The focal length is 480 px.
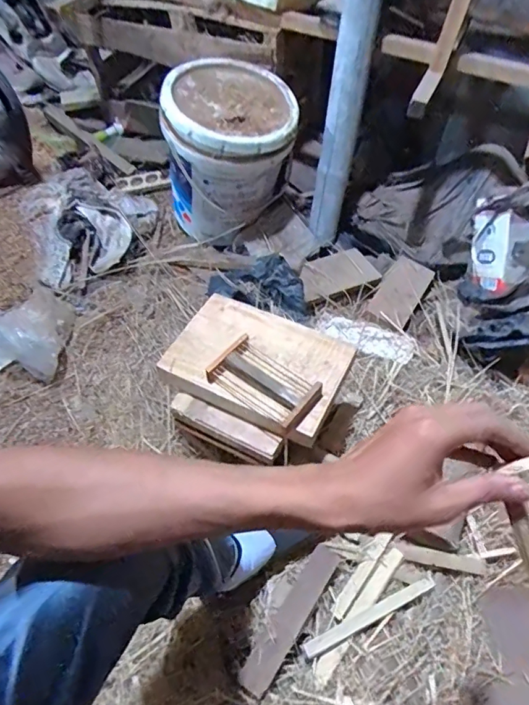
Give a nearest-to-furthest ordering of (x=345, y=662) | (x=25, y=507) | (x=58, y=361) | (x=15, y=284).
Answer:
1. (x=25, y=507)
2. (x=345, y=662)
3. (x=58, y=361)
4. (x=15, y=284)

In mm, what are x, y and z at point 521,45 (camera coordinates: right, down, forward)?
(747, -892, 1381)

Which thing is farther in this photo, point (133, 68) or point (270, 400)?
point (133, 68)

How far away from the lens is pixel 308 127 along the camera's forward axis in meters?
1.387

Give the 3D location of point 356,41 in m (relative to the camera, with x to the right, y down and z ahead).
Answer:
(0.188, -0.635, 0.969)

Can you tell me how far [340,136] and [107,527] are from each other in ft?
3.358

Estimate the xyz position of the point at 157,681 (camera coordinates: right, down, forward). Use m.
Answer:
(-0.149, 0.457, 0.659)

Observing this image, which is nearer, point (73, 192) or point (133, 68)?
point (73, 192)

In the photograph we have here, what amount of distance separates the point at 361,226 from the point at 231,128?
1.433 feet

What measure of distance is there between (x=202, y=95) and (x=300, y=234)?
389 millimetres

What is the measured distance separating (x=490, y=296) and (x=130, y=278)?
32.98 inches

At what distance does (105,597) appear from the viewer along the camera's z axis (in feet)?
1.071

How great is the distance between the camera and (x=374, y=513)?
0.294 m

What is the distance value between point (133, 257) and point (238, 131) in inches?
14.55

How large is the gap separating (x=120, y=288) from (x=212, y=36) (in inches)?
24.65

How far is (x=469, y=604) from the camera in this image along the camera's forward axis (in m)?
0.744

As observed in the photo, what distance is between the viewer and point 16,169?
3.910ft

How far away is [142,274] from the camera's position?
1.116 meters

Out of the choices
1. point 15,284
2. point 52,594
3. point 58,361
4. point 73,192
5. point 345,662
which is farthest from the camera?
point 73,192

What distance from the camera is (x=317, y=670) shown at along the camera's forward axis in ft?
2.235

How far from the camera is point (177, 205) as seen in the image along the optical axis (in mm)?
1195

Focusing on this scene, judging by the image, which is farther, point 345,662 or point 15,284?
point 15,284

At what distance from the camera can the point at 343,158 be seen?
44.03 inches
